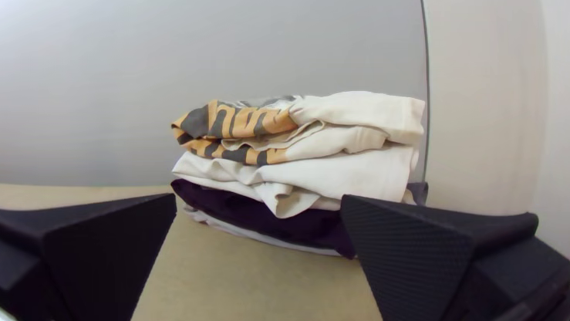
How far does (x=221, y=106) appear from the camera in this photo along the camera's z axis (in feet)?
1.117

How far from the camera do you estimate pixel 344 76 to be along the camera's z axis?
0.658 meters

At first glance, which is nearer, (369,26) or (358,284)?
(358,284)

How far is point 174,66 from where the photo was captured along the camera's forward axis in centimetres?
58.6

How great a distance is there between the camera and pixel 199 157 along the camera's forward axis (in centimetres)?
35.0

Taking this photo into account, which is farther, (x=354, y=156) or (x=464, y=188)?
(x=464, y=188)

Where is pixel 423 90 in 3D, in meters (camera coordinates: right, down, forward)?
(0.426, -0.199, 0.707)

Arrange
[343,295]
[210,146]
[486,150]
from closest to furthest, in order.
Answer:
[343,295] < [210,146] < [486,150]

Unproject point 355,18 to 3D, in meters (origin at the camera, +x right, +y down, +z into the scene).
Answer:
(0.195, -0.369, 0.615)

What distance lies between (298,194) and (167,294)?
0.185 m

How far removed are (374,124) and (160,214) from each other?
224 mm

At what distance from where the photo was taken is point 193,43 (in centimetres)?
57.7

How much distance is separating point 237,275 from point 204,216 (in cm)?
13.2

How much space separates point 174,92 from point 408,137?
553mm

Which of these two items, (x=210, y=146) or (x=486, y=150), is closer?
(x=210, y=146)

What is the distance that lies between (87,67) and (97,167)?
287 millimetres

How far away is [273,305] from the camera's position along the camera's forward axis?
0.240 metres

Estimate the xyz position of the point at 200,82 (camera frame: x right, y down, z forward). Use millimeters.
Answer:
(-206, -191, 609)

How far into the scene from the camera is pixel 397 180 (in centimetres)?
25.2

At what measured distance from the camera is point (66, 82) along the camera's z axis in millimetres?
539

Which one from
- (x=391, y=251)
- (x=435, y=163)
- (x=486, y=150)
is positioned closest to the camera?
(x=391, y=251)

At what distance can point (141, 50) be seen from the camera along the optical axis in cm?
55.9

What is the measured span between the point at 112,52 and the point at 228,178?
52.9cm
